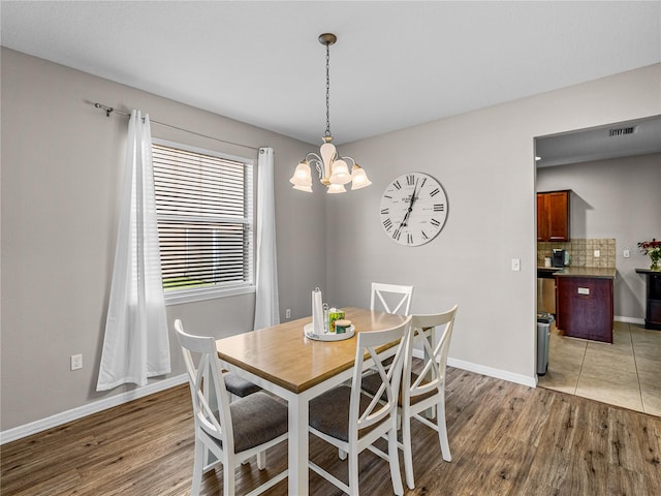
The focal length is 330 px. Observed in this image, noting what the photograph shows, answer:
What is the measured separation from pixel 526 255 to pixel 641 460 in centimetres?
161

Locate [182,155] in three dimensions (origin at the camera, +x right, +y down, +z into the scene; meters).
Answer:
(-1.43, -0.89, 3.20)

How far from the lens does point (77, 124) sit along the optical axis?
254cm

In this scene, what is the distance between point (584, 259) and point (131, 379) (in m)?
6.50

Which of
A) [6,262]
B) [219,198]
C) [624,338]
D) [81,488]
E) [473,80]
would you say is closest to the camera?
[81,488]

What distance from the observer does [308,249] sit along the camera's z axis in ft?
14.5

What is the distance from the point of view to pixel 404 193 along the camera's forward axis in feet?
12.7

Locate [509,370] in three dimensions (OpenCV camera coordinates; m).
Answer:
(1.72, 1.18, 3.19)

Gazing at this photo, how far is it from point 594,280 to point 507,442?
10.6ft

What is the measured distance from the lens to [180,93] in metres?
2.95

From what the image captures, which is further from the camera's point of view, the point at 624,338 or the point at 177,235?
the point at 624,338

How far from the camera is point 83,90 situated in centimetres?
256

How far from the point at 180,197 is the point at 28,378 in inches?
69.7

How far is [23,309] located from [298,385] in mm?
2201

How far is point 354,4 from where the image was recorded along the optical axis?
185cm

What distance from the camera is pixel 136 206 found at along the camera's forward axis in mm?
2770

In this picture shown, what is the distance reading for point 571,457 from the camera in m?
2.07

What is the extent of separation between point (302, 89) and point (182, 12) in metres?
1.14

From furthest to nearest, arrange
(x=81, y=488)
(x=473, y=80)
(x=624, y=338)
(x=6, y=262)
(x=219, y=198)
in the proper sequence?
(x=624, y=338) > (x=219, y=198) > (x=473, y=80) > (x=6, y=262) > (x=81, y=488)

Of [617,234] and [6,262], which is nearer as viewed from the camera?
[6,262]

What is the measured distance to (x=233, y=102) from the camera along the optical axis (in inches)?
124

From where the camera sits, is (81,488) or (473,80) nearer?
(81,488)

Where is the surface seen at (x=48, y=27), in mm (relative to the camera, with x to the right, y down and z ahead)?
(-1739, -1358, 2045)
